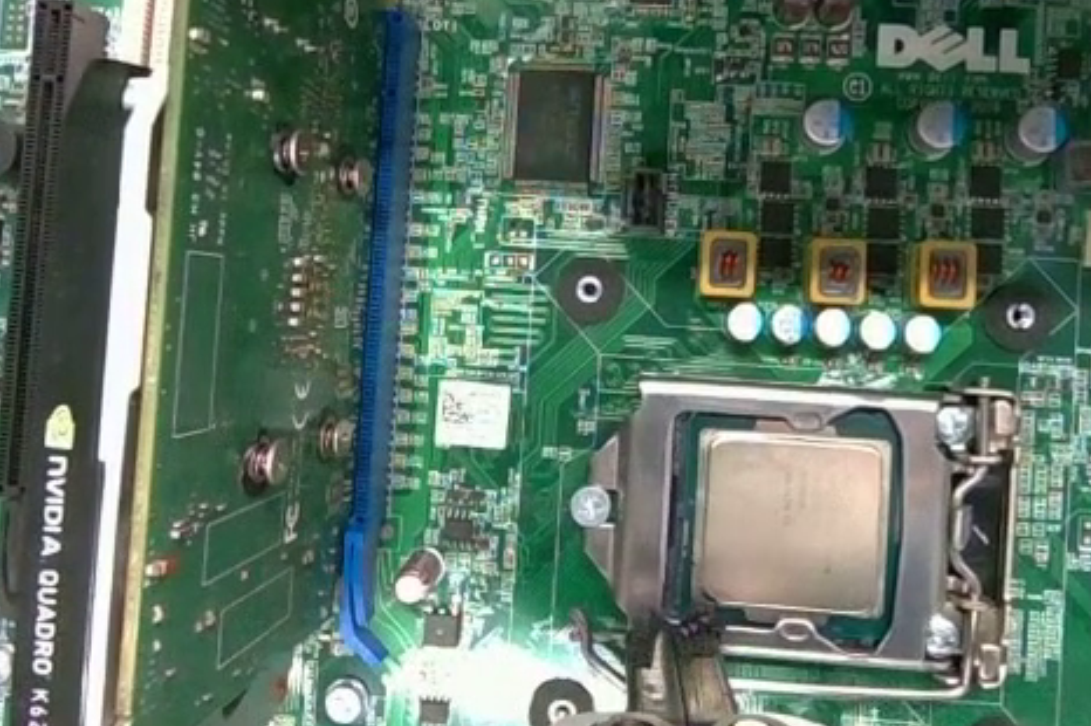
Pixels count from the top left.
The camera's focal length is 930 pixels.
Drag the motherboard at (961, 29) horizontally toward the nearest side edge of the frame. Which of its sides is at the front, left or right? right
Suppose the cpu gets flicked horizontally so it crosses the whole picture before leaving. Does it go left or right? left
